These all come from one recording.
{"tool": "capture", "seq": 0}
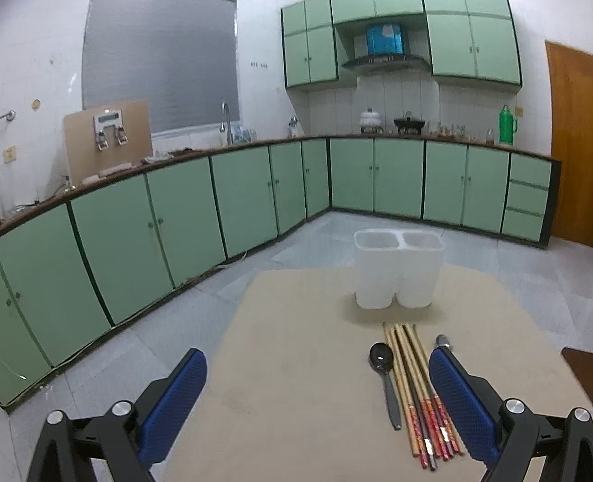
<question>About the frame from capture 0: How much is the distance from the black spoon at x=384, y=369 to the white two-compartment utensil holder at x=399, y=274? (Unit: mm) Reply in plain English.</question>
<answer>Measured in 3D, the distance from the black spoon at x=384, y=369 to the white two-compartment utensil holder at x=399, y=274 is 161 mm.</answer>
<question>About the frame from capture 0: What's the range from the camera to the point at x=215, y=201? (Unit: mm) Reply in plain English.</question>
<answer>The z-distance from the camera to the point at x=215, y=201 is 1652 mm.</answer>
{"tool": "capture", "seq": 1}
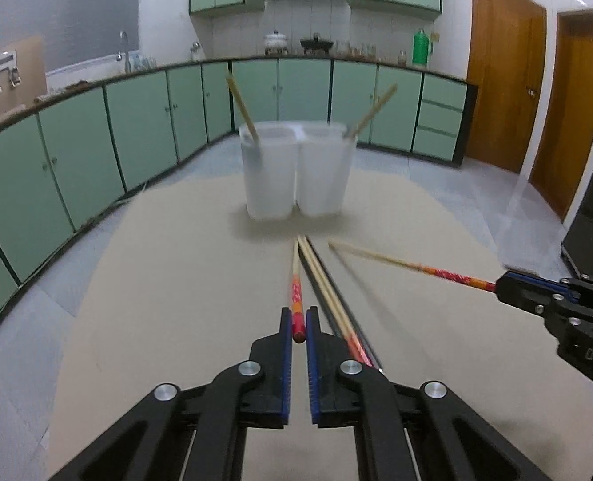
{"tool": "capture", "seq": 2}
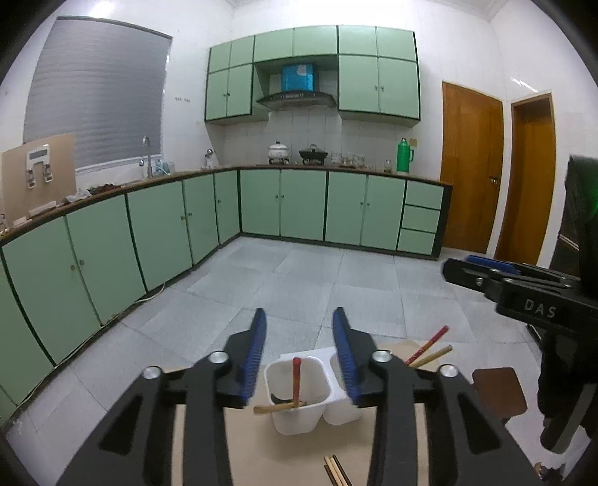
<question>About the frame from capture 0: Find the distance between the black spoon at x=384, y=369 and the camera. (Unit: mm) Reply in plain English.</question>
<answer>Judging by eye, the black spoon at x=384, y=369 is 328 mm from the camera.</answer>
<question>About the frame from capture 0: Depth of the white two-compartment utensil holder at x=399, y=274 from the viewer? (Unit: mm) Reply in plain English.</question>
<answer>The white two-compartment utensil holder at x=399, y=274 has a depth from the camera of 426 mm.</answer>
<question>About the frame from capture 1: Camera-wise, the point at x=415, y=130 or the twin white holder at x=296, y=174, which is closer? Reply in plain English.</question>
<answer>Of the point at x=415, y=130 and the twin white holder at x=296, y=174, the shallower in depth is the twin white holder at x=296, y=174.</answer>
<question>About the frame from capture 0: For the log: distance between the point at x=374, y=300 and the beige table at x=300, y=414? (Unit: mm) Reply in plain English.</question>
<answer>As the crow flies, the point at x=374, y=300 to the beige table at x=300, y=414 is 238 mm.</answer>
